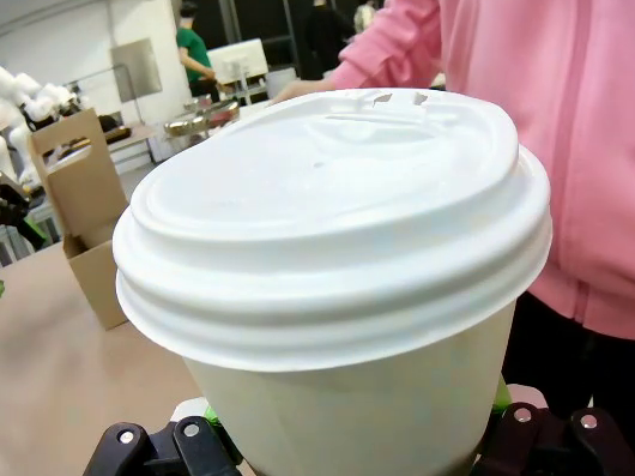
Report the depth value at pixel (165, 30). 537 cm.
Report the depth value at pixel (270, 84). 482 cm.
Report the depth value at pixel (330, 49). 422 cm.
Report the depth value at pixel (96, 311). 43 cm.
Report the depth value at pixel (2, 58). 443 cm.
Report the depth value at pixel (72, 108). 183 cm.
